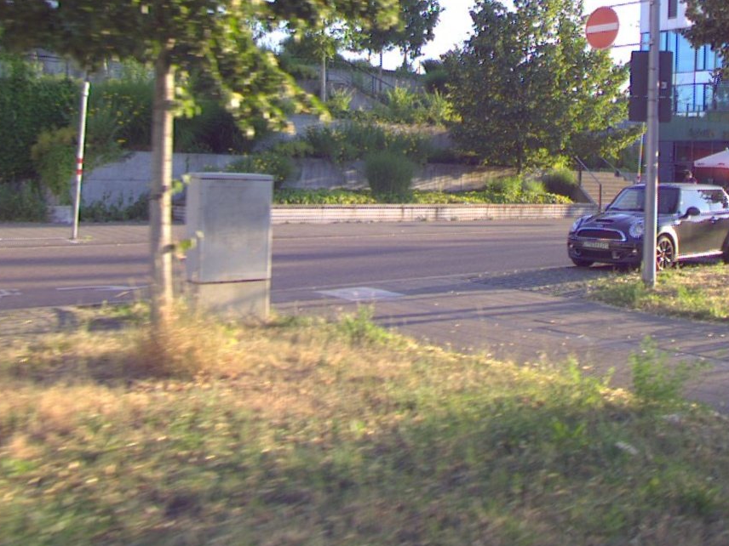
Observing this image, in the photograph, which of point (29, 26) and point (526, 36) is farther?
point (526, 36)

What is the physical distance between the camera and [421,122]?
95.6ft

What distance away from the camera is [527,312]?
9.56 meters

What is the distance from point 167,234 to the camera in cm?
603

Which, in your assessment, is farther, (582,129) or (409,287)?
(582,129)

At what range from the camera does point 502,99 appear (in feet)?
81.5

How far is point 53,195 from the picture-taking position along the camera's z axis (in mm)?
20645

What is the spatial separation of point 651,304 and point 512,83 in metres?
16.5

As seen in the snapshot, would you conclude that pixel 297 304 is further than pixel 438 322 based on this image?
Yes

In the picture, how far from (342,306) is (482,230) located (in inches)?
453

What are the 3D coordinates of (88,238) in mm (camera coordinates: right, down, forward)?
(-4947, -608, 15419)

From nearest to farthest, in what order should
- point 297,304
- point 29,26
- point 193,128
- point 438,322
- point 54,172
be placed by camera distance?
point 29,26 → point 438,322 → point 297,304 → point 54,172 → point 193,128

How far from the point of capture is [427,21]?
37.6 m

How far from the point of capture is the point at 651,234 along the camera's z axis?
11162 millimetres

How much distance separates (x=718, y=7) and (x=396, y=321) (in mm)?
7147

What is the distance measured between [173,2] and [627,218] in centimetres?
944

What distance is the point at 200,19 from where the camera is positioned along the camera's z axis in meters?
5.15

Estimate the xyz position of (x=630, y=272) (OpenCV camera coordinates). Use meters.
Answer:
(3.92, -0.01, 12.34)

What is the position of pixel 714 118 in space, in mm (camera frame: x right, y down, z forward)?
(21402, -9032, 50046)

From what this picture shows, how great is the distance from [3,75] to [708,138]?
42.3 m

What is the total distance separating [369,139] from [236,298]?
1793 centimetres

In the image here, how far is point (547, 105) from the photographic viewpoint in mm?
26161

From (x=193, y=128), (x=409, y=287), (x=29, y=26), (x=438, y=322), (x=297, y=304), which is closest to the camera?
(x=29, y=26)
